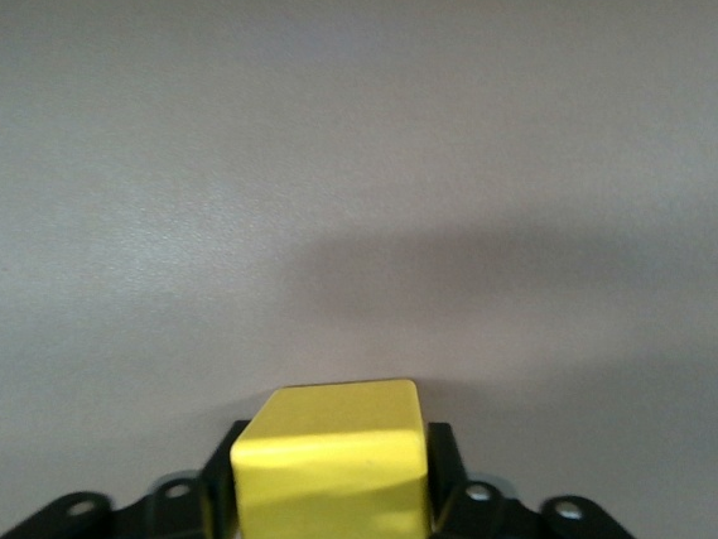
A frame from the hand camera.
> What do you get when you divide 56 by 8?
seven
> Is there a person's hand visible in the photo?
No, there is no hand in view.
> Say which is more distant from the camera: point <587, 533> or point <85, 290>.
point <85, 290>
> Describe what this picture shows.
A yellow block-shaped object sits between black gripper parts at the bottom edge, in front of a plain grey surface with soft shadows.
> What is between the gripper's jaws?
a yellow block-shaped object
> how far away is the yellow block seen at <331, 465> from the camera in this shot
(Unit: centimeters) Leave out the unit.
12.0
